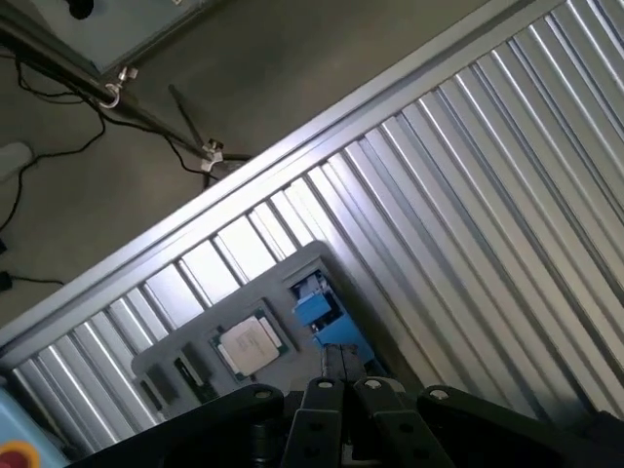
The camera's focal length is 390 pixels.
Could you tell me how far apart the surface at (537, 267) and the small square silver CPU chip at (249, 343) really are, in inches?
10.4in.

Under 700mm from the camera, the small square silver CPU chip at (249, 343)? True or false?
True.

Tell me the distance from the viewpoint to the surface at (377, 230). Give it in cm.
34.4cm.

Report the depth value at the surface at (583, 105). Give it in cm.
34.3cm.

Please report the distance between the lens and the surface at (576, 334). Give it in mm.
344mm.

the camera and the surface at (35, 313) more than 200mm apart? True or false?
True.

